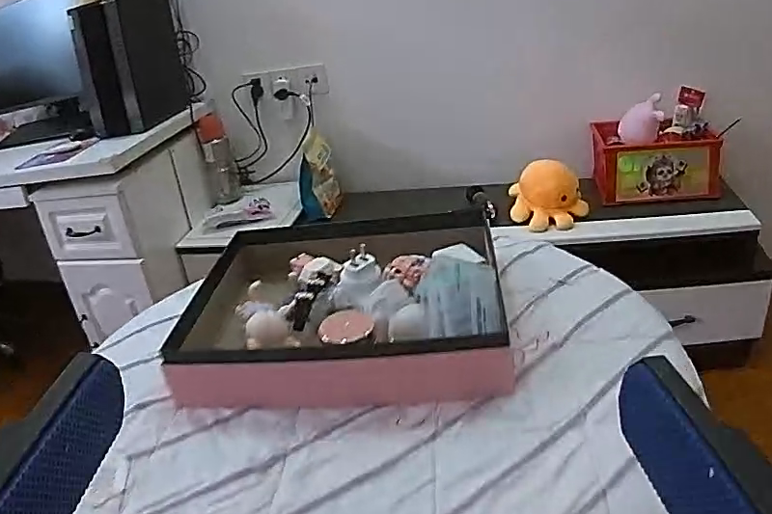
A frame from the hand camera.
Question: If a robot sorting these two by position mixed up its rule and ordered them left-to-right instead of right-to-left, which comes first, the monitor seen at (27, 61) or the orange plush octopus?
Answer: the monitor

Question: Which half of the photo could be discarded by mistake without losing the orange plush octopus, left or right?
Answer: left

